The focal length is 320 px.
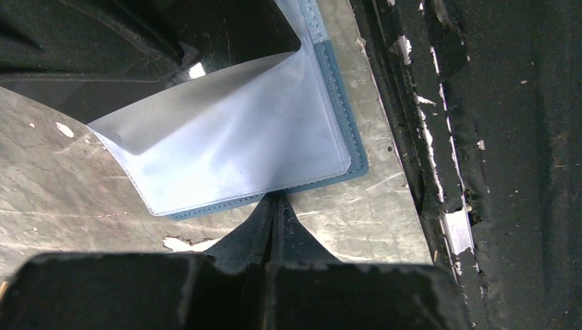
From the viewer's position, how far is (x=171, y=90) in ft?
0.381

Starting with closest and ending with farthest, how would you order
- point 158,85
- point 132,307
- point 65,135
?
1. point 132,307
2. point 158,85
3. point 65,135

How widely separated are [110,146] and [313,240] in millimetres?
100

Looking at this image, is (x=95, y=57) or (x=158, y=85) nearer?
(x=95, y=57)

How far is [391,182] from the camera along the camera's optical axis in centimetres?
14.0

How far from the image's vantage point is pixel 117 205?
0.539ft

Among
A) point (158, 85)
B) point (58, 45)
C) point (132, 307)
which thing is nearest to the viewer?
point (132, 307)

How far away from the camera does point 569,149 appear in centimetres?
12.1

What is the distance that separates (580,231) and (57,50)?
0.213 metres

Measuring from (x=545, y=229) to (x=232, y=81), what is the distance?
0.154 m

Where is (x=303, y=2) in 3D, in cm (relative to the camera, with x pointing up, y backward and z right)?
(5.3, -10.2, 0.4)

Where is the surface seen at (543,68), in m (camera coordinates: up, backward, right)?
(0.033, -0.106, 0.086)

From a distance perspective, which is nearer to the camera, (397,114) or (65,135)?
(397,114)

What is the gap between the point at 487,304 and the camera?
177mm

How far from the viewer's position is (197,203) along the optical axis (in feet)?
0.486

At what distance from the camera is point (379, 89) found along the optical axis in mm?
117

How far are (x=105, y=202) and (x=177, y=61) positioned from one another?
104 mm

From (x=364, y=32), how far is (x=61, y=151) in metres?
0.147

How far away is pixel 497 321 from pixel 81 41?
0.792 feet

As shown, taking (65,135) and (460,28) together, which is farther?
(65,135)

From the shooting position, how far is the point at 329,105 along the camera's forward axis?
0.391ft

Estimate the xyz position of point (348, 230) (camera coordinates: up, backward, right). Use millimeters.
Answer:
(-33, -158, 29)

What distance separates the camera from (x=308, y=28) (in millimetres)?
106
